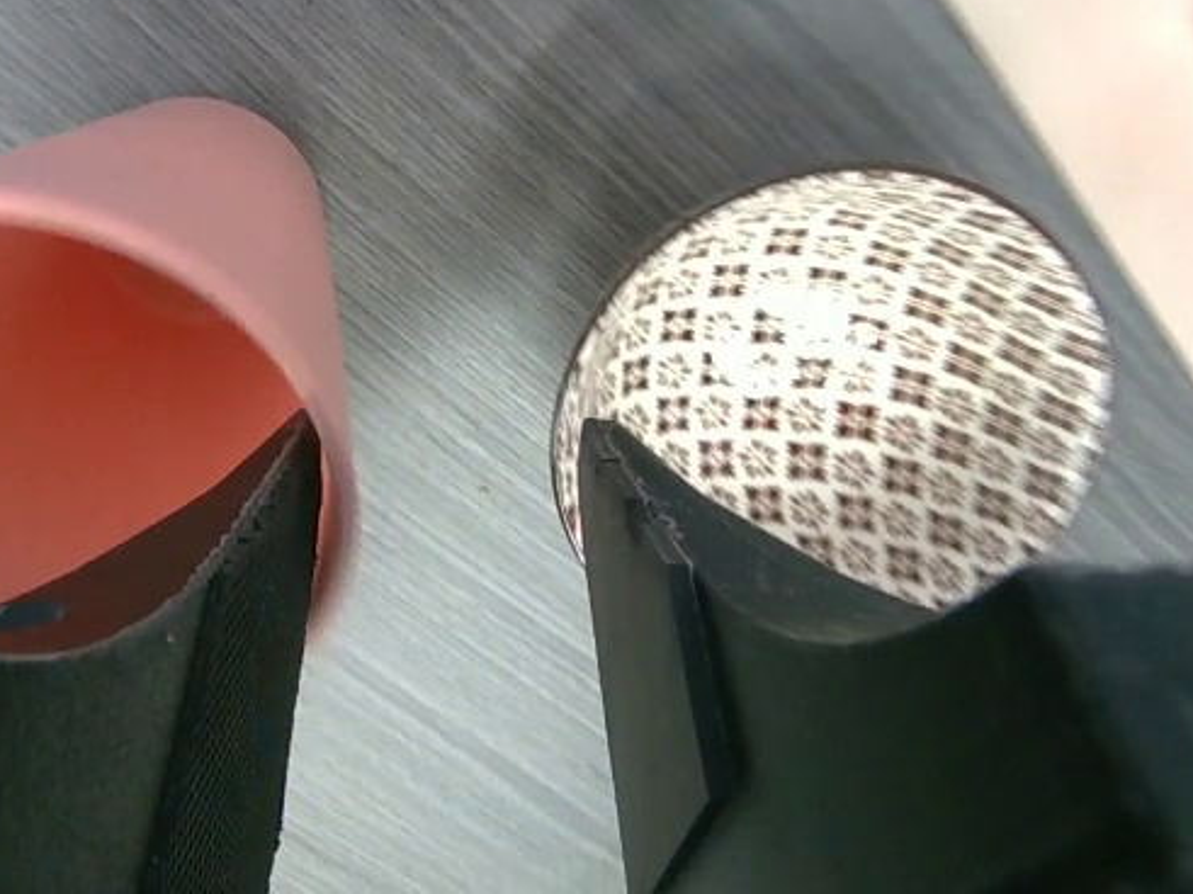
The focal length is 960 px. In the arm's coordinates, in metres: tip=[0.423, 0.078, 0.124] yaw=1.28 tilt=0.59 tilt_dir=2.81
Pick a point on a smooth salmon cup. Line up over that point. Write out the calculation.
Smooth salmon cup: at (20, 360)
Spot straight below the gripper: (452, 273)
Gap right in the picture ≈ -0.087 m
Gap up in the picture ≈ -0.003 m
Picture right, in the arm's axes = (cos(yaw), sin(yaw)) = (cos(1.28), sin(1.28)) = (0.287, 0.958)
Picture up, in the arm's axes = (-sin(yaw), cos(yaw)) = (-0.958, 0.287)
Move = gap right × picture right + gap up × picture up = -0.087 × (0.287, 0.958) + (-0.003) × (-0.958, 0.287) = (-0.022, -0.084) m
Target = tip + move = (0.423, 0.078) + (-0.022, -0.084) = (0.401, -0.006) m
Length of the move = √((-0.022)² + (-0.084)²) = 0.087 m
Already lined up (within 0.02 m)? 0.087 ≥ 0.02, so no
